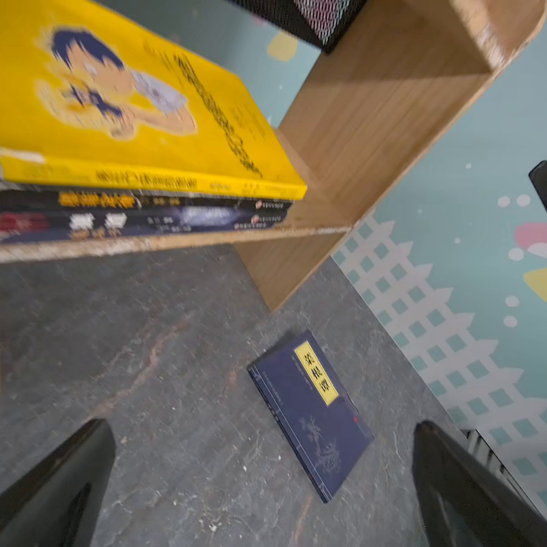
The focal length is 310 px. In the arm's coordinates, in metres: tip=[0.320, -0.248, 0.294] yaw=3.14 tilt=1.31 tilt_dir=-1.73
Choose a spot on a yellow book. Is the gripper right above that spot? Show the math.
Yellow book: pixel (113, 110)
Spot straight below the gripper: below the picture
Gap right in the picture ~ -0.091 m
Gap up in the picture ~ 0.157 m
Picture right, in the arm's axes = (cos(yaw), sin(yaw)) = (cos(3.14), sin(3.14)) = (-1.000, 0.002)
Picture up, in the arm's axes = (-sin(yaw), cos(yaw)) = (-0.002, -1.000)
Move = gap right * picture right + gap up * picture up = -0.091 * (-1.000, 0.002) + 0.157 * (-0.002, -1.000) = (0.091, -0.157) m
Target = tip + move = (0.320, -0.248) + (0.091, -0.157) = (0.411, -0.405) m
Length of the move = sqrt(0.091**2 + (-0.157)**2) = 0.181 m
Lined up (within 0.02 m)? 0.181 >= 0.02, so no
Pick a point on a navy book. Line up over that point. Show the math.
Navy book: pixel (301, 388)
Spot straight below the gripper: below the picture
Gap right in the picture ~ 0.231 m
Gap up in the picture ~ 0.177 m
Picture right, in the arm's axes = (cos(yaw), sin(yaw)) = (cos(3.14), sin(3.14)) = (-1.000, 0.002)
Picture up, in the arm's axes = (-sin(yaw), cos(yaw)) = (-0.002, -1.000)
Move = gap right * picture right + gap up * picture up = 0.231 * (-1.000, 0.002) + 0.177 * (-0.002, -1.000) = (-0.231, -0.177) m
Target = tip + move = (0.320, -0.248) + (-0.231, -0.177) = (0.089, -0.425) m
Length of the move = sqrt((-0.231)**2 + (-0.177)**2) = 0.291 m
Lined up before moving (within 0.02 m)? 0.291 >= 0.02, so no
